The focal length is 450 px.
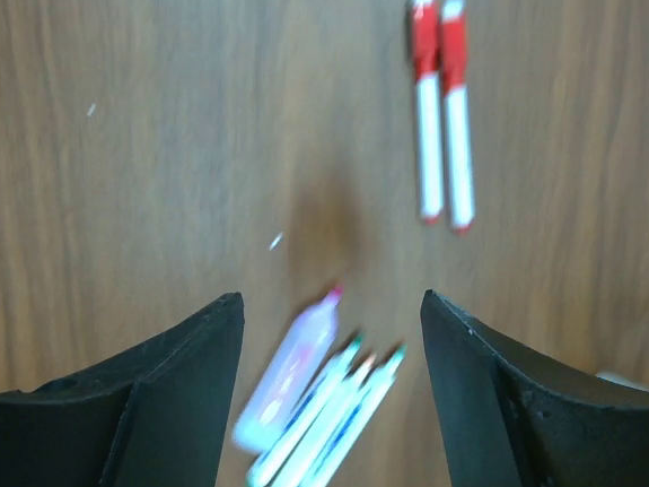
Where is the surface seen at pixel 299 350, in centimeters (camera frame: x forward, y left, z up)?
(23.4, 1.3, -5.7)

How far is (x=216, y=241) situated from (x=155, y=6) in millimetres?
116

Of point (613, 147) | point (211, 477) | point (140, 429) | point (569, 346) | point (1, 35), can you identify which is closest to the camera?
point (140, 429)

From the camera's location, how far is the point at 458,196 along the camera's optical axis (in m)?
0.23

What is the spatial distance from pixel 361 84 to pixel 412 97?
27 millimetres

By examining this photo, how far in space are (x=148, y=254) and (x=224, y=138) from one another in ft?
0.24

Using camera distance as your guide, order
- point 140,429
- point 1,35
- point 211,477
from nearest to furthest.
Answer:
1. point 140,429
2. point 211,477
3. point 1,35

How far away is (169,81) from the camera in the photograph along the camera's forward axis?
0.718 ft

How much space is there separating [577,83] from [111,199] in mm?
248

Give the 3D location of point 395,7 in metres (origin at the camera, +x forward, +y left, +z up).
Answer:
(0.216, -0.035, 0.116)

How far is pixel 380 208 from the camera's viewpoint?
0.770ft

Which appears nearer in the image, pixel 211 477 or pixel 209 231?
pixel 211 477

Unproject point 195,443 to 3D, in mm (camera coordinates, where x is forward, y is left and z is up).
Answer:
(101, 29, -46)

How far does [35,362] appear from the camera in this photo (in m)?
0.24

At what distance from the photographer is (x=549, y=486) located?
0.07m

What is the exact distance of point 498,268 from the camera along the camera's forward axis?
24.4 cm

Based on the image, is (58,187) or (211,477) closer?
(211,477)

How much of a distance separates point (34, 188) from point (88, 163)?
0.101 ft

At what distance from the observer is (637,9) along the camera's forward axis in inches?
8.71

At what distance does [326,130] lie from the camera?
0.742 feet

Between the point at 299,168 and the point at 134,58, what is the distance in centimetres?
9.5

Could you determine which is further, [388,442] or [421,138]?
[388,442]

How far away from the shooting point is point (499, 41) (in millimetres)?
221
